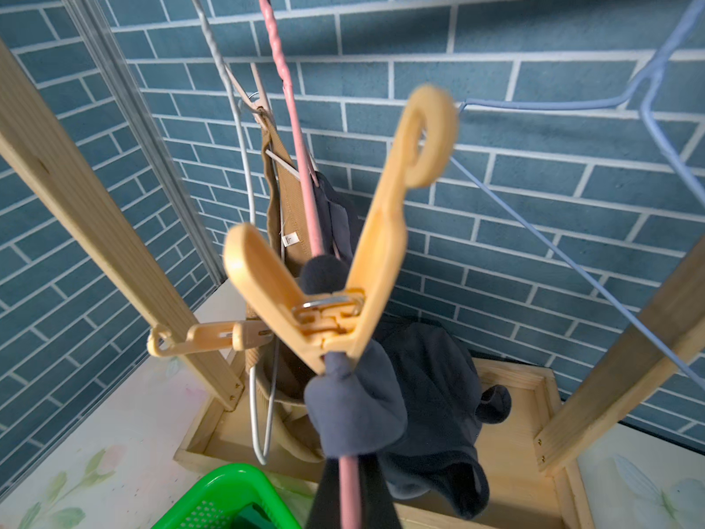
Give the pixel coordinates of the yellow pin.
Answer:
[329, 302]

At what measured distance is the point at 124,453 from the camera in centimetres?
49.4

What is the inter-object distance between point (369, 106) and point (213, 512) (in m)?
0.525

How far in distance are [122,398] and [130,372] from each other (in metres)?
0.103

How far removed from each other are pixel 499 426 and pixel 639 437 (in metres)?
0.207

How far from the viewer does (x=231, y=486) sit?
1.241 ft

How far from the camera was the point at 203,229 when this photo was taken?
0.727 metres

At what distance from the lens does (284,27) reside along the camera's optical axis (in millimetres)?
360

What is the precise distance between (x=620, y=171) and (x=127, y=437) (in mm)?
796

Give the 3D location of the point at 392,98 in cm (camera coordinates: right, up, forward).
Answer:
(4.6, 18.0, 35.3)

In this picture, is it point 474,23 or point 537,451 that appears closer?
point 474,23

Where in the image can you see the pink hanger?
(296, 137)

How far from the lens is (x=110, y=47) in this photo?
0.493m

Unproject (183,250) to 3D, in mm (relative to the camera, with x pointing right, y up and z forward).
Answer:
(-419, 32, 721)

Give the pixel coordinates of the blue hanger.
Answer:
[549, 108]

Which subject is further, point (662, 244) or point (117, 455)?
point (117, 455)

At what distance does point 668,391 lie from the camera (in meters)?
0.421

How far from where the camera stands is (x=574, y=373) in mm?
477

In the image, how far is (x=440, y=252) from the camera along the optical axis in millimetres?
456

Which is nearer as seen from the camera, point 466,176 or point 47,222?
point 466,176
